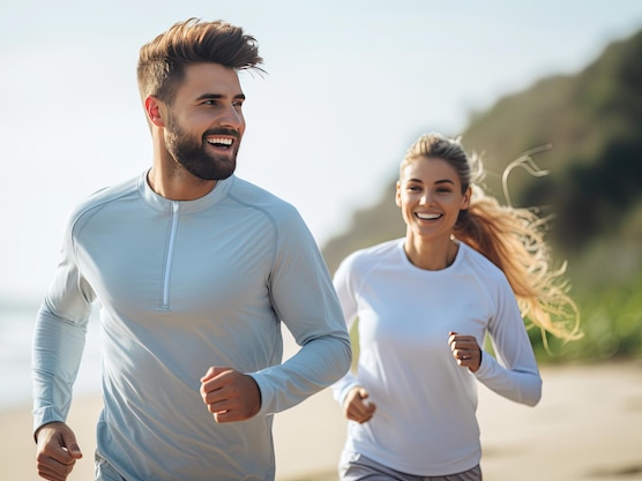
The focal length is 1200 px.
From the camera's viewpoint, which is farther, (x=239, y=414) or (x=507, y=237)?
(x=507, y=237)

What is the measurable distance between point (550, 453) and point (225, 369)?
5.81 meters

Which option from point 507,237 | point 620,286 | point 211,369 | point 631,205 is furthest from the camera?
point 631,205

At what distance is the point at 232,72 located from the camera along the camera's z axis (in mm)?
3405

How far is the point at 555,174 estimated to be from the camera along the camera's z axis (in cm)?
2005

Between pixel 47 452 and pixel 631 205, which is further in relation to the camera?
pixel 631 205

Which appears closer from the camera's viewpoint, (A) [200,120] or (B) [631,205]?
(A) [200,120]

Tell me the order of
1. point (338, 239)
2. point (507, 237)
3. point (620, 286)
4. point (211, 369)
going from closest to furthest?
point (211, 369)
point (507, 237)
point (620, 286)
point (338, 239)

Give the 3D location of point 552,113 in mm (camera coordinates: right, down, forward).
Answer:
(4346, -2384, 22635)

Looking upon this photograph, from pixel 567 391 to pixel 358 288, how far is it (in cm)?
624

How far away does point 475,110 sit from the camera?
25.2 m

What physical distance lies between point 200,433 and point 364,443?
148 cm

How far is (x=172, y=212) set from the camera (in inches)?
134

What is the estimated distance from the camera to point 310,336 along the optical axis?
322 centimetres

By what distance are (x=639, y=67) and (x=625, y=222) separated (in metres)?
3.73

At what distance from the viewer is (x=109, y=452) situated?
11.0 ft

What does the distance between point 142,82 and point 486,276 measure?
189cm

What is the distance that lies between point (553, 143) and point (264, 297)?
61.6 ft

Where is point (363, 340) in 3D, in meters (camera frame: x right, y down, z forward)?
(0.17, 0.40, 4.81)

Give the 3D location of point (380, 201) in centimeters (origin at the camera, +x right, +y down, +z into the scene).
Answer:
(131, -86, 2654)

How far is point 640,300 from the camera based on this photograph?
13.1 meters

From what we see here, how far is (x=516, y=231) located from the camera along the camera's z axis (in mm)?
5752

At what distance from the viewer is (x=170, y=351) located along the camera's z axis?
10.6 ft
